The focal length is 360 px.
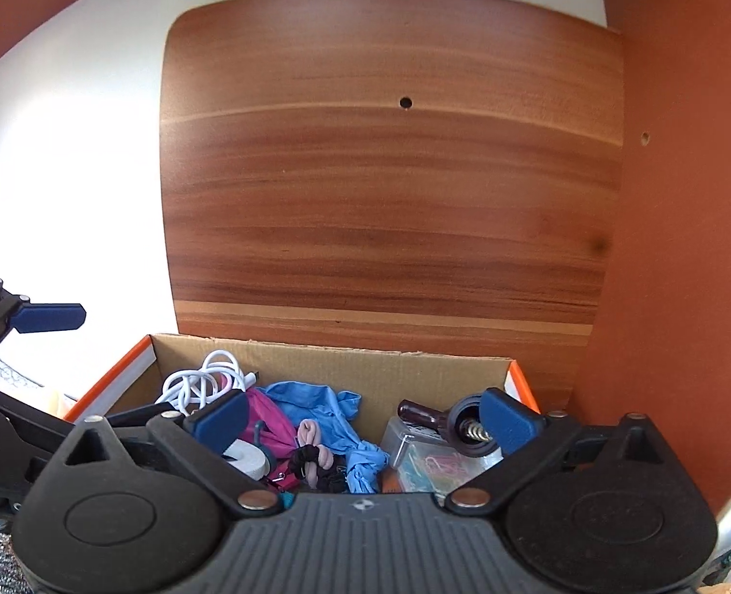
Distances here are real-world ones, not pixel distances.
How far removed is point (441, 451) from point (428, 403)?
57mm

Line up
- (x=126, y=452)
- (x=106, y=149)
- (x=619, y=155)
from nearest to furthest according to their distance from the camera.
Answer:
(x=126, y=452), (x=619, y=155), (x=106, y=149)

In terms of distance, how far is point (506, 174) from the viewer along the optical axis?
0.199m

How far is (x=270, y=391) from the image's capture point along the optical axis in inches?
9.71

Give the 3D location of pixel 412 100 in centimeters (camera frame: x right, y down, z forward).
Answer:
(2.8, -11.8, 18.8)

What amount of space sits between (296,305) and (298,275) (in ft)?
0.072

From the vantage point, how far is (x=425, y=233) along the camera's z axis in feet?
0.716

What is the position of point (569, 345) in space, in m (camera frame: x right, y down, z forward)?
(0.155, 0.036, 0.235)

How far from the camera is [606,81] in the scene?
164 millimetres

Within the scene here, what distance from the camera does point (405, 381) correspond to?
247 mm

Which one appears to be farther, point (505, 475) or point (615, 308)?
point (615, 308)

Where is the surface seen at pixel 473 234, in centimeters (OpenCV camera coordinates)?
(6.9, -4.0, 21.5)

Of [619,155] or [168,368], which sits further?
[168,368]

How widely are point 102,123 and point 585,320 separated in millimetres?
410

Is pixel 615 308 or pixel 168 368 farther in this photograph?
pixel 168 368

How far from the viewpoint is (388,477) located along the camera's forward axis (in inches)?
7.77

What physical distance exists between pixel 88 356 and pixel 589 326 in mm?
458

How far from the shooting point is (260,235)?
226 mm

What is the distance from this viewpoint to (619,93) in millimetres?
165

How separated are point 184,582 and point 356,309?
212 millimetres

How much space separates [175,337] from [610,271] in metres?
0.328

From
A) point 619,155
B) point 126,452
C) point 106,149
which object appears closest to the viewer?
point 126,452

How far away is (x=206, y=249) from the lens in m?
0.232
